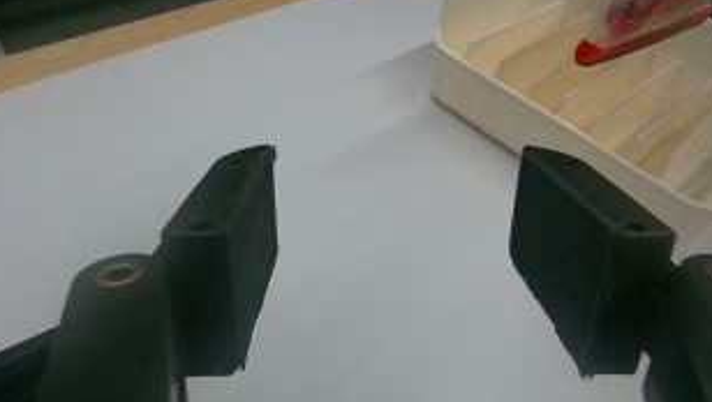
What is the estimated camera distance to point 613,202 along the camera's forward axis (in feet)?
0.273

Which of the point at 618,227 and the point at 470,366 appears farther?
the point at 470,366

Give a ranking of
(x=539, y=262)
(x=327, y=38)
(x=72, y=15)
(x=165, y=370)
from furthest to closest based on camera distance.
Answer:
(x=72, y=15)
(x=327, y=38)
(x=539, y=262)
(x=165, y=370)

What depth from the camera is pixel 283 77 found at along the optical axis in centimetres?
40.7

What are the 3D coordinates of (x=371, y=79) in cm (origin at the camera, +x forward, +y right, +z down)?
(41.9, 1.3, -10.1)

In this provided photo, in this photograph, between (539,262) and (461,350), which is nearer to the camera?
(539,262)

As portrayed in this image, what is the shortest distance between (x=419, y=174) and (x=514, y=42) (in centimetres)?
13.6

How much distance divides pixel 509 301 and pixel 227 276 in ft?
0.767

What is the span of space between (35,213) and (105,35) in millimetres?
225

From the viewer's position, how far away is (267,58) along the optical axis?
1.389 feet

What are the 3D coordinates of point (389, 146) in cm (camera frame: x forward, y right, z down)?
(36.2, 2.4, -3.9)

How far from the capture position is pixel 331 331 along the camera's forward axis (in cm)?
25.7

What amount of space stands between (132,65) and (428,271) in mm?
282

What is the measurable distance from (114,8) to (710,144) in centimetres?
184.4

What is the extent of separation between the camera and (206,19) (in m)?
0.481

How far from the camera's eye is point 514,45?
38.6 cm

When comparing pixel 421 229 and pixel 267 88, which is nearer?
pixel 421 229

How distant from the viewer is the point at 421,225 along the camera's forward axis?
0.314 m

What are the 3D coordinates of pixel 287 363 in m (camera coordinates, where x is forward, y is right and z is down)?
(0.243, -0.033, 0.079)

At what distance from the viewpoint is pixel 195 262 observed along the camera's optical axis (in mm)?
78

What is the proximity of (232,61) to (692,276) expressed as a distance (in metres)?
0.395

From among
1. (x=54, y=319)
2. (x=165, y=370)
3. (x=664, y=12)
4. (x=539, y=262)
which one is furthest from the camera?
(x=664, y=12)

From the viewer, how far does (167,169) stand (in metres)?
0.323
